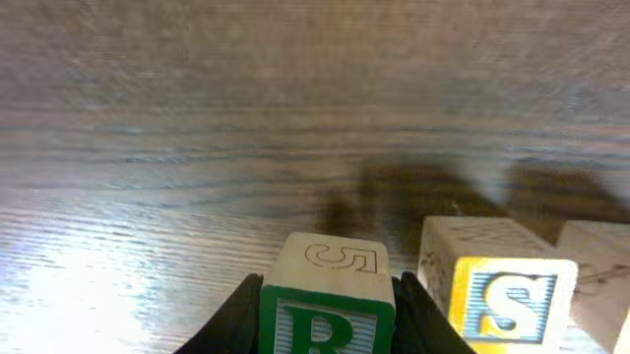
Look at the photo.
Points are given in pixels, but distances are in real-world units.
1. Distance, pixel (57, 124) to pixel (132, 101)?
29 millimetres.
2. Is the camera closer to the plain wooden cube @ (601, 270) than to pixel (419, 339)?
No.
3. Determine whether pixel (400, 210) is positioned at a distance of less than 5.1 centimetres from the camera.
No.
